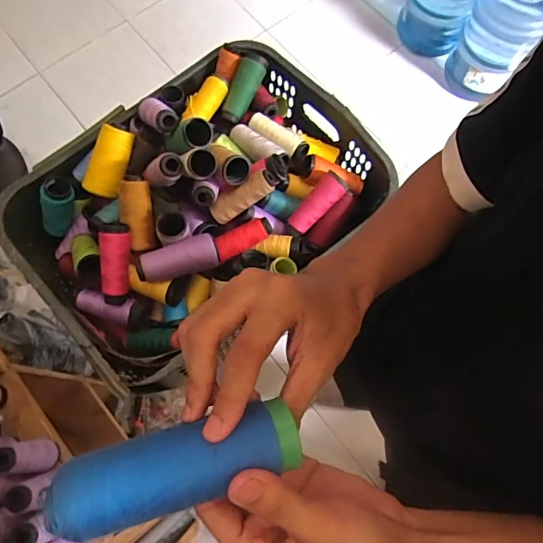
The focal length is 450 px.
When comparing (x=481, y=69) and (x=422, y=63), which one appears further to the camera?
(x=422, y=63)

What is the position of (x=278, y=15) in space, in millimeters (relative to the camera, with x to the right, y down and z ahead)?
(30, -1007, 1769)

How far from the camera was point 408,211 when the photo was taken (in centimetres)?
37.5

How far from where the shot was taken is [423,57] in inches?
66.05

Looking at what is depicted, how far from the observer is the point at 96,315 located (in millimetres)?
700

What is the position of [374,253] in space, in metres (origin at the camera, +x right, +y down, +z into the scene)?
(0.075, -0.013, 0.324)

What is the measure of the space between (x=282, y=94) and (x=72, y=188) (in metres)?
0.402

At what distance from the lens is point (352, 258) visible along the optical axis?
31.9 cm

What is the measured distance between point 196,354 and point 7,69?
1.977m

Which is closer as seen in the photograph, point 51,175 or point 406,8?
point 51,175

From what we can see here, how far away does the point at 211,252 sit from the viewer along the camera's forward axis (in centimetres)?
65.2

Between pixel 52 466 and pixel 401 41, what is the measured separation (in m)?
1.739

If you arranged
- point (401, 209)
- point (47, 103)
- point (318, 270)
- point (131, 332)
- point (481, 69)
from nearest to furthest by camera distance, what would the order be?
point (318, 270)
point (401, 209)
point (131, 332)
point (481, 69)
point (47, 103)

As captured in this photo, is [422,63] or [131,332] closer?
[131,332]

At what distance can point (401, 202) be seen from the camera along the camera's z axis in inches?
15.25

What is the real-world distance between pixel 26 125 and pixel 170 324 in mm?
1309

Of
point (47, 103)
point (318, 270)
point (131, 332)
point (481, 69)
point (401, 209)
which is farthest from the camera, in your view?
point (47, 103)

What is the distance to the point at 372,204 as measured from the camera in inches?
29.63

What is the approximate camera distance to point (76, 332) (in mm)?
630

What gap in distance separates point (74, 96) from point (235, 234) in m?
1.382

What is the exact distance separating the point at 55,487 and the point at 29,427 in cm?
62.3

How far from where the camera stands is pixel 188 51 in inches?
70.60

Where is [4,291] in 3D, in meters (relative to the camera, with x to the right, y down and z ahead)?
(-0.612, 0.046, 1.043)
